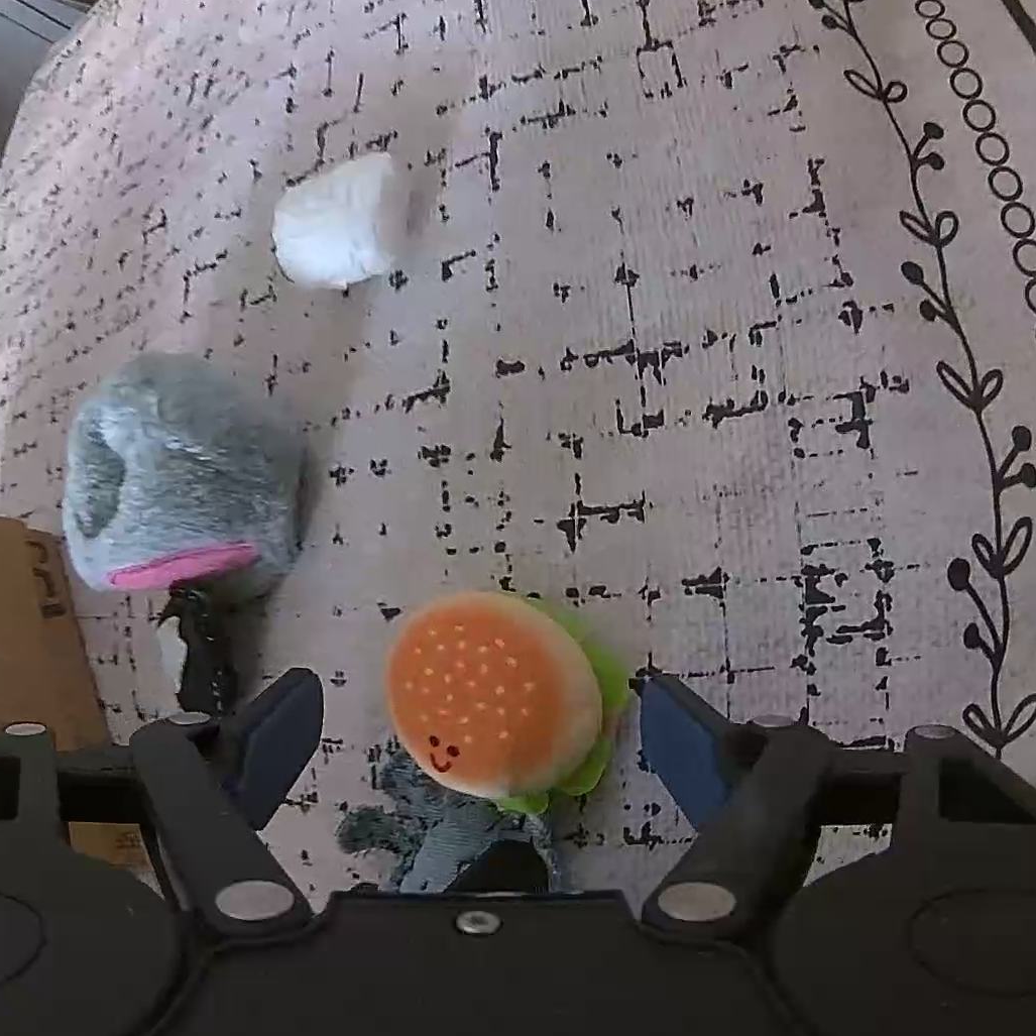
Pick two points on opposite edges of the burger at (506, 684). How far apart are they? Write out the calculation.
Actual span ~ 4.9 cm
Opposite edges: (463, 794), (541, 599)
Apparent span = sqrt((541 - 463)**2 + (794 - 599)**2) = 210 px
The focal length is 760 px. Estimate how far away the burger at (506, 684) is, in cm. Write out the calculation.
Distance from the camera = focal length * actual span / apparent span = 760 * 4.9 / 210 = 17.7 cm
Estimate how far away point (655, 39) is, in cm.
20.5
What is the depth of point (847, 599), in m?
0.16
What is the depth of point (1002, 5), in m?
0.15
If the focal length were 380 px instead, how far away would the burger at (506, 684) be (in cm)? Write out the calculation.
Distance from the camera = focal length * actual span / apparent span = 380 * 4.9 / 210 = 8.9 cm
